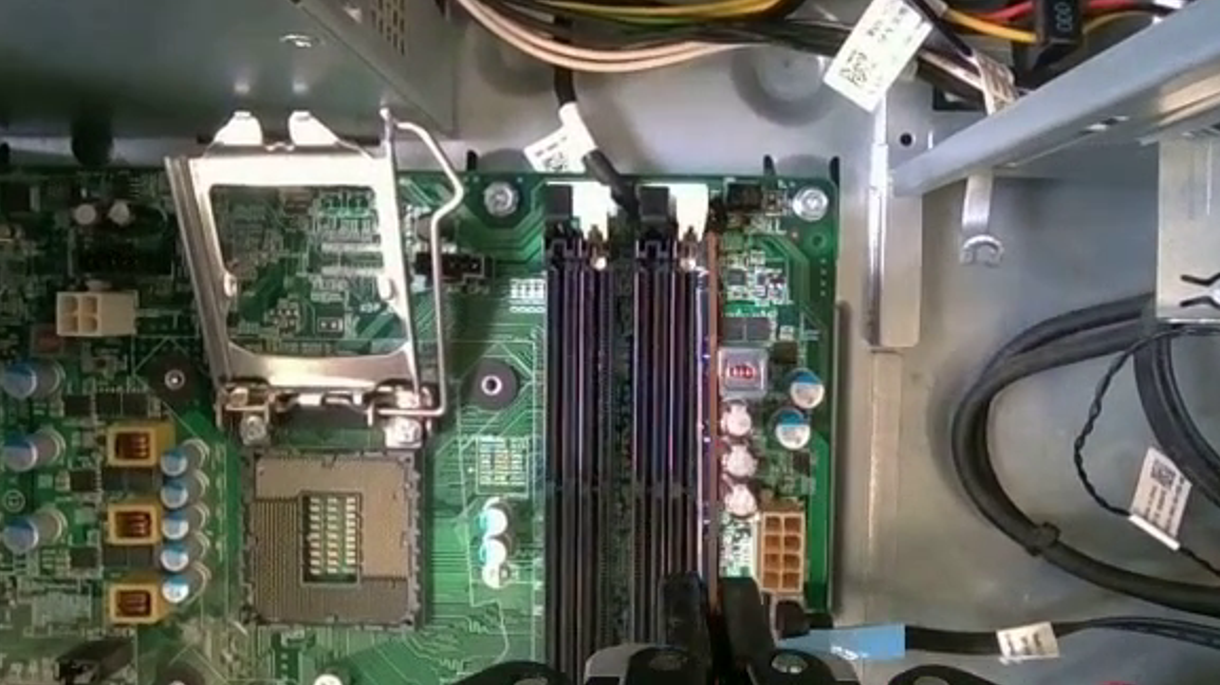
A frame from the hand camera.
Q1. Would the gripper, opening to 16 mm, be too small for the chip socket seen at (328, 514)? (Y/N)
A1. Y

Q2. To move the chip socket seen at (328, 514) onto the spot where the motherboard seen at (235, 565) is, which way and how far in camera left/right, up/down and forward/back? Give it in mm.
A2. Left 22 mm, then down 12 mm, then forward 1 mm

